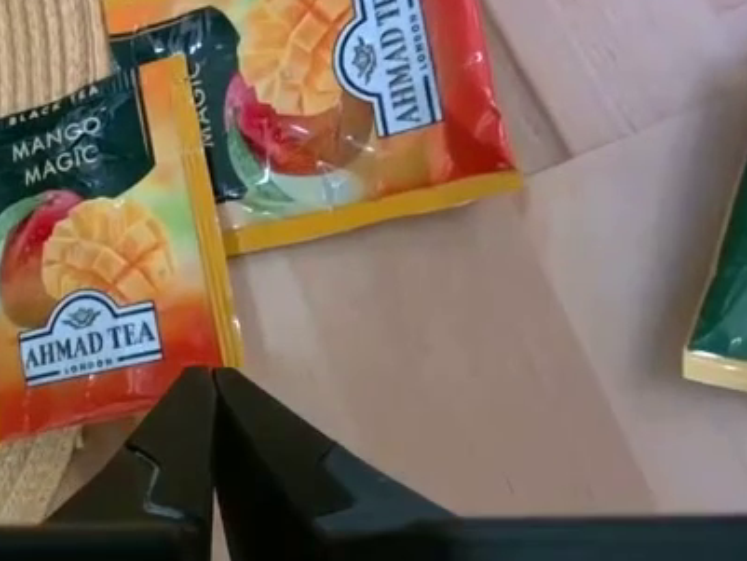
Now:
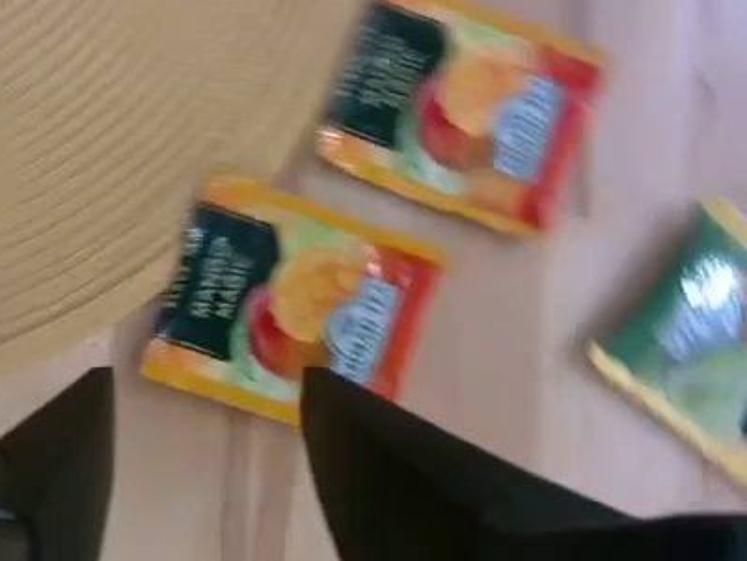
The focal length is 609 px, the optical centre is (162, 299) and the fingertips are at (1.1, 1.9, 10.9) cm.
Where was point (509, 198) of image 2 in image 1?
[429, 157]
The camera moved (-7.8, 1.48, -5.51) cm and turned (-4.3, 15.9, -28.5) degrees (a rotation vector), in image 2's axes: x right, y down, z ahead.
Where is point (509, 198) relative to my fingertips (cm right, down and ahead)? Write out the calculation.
Same point in image 1: (429, 157)
Lens distortion: small
Corrected for the turn = (429, 157) rotated by (4.3, -15.9, 28.5) degrees = (295, 220)
Disparity in x = 295 - 509 = -214 px
Pixels from centre = 295 - 162 = 133 px
Depth = (focal length × move right - pixels from centre × move ahead) / disparity = (609 × (-7.8) - 133 × (-5.51)) / (-214) = (-4750.2 - (-732.83)) / (-214) = -4017.37 / (-214) = 18.8 cm
Right of the camera = (x - centre x) × depth / focal length = (509 - 162) × 18.8 / 609 = 10.7 cm
Down from the camera = (y - centre y) × depth / focal length = (198 - 299) × 18.8 / 609 = -3.1 cm
Offset = (right, down, depth) - fingertips = (10.7, -3.1, 18.8) - (1.1, 1.9, 10.9) = (9.6, -5.0, 7.9) cm
Would the fingertips close on that exact spot? no
